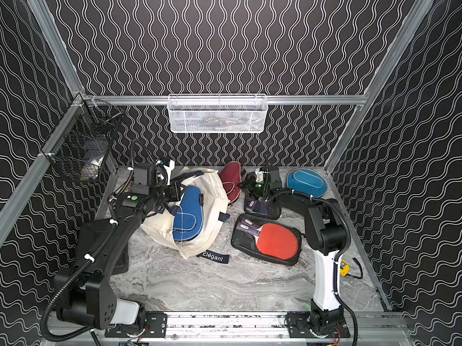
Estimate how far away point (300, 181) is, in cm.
111.9
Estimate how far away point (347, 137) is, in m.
1.08
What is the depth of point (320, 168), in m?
1.24
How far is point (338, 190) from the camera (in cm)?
119.5
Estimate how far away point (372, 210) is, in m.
0.93
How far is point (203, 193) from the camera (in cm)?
106.5
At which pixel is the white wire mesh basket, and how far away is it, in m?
(216, 113), 1.298 m
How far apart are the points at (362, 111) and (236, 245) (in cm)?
79.3
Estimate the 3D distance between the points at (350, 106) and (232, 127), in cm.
54.6
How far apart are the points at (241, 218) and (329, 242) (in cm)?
45.3
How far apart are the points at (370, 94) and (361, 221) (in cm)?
53.4
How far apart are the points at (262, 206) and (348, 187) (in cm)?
43.8
